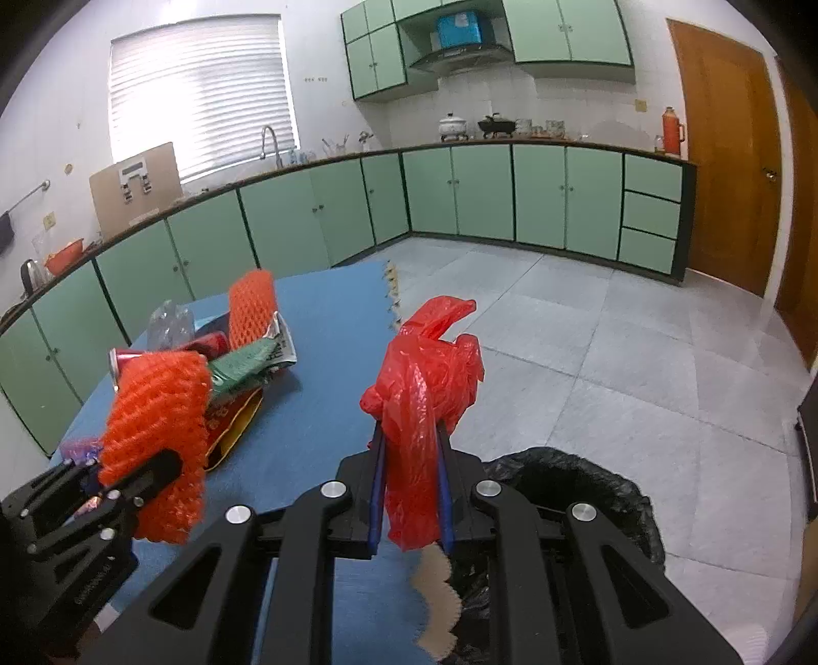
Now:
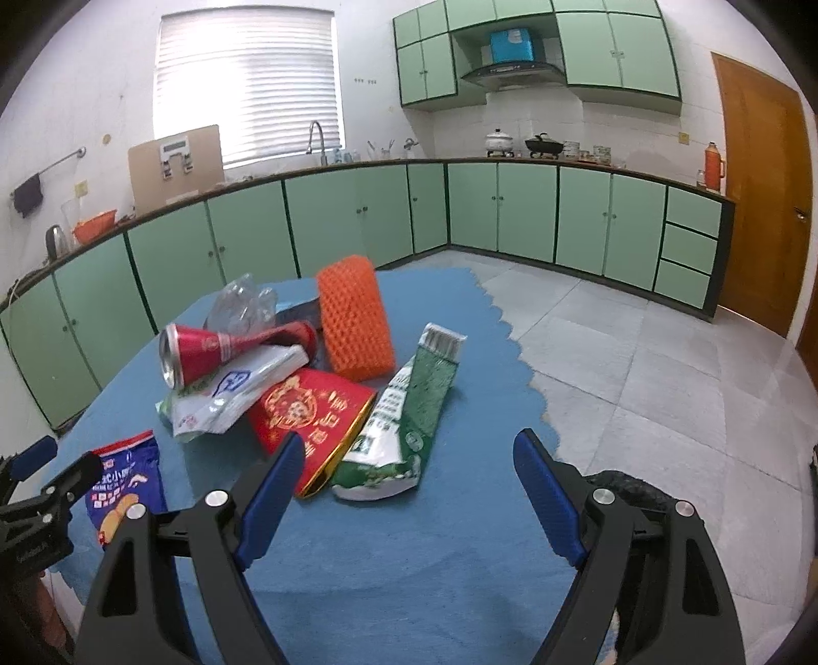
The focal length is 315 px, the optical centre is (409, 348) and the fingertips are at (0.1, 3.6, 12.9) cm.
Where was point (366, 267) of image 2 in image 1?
[266, 279]
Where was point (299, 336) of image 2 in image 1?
[209, 347]
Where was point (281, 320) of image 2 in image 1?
[201, 334]
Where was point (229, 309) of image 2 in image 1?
[158, 330]
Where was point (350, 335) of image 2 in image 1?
[246, 342]
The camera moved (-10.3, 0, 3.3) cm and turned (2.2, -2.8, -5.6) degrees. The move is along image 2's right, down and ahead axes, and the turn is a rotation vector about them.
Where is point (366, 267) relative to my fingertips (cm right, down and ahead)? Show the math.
In image 1: (266, 279)
Lens distortion: too large to triangulate
Depth by eye ~ 31.6 cm
Right of the camera ~ -4.4 cm
Down from the camera ~ -8.4 cm
From the fingertips = (right, down, depth) - fingertips = (-4.4, -8.4, 31.6) - (0.1, 3.6, 12.9) = (-4.5, -12.0, 18.7) cm
Between the fingers? no
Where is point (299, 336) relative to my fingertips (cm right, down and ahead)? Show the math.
In image 1: (209, 347)
Lens distortion: too large to triangulate
Depth by eye ~ 26.6 cm
Right of the camera ~ -9.7 cm
Down from the camera ~ -1.0 cm
From the fingertips = (right, down, depth) - fingertips = (-9.7, -1.0, 26.6) - (0.1, 3.6, 12.9) = (-9.8, -4.6, 13.7) cm
Between the fingers? no
